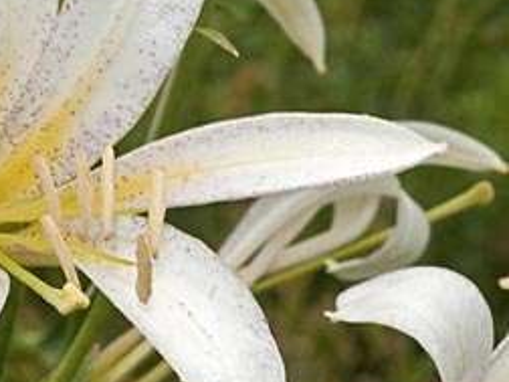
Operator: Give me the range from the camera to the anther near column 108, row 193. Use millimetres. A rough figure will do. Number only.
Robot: 640
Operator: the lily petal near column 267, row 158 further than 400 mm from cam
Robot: yes
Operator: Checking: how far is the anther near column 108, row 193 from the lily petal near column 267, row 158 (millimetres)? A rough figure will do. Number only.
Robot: 34
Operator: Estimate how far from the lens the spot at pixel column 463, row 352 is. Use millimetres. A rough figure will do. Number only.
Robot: 659
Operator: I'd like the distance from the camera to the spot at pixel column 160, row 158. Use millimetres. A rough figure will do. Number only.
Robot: 655
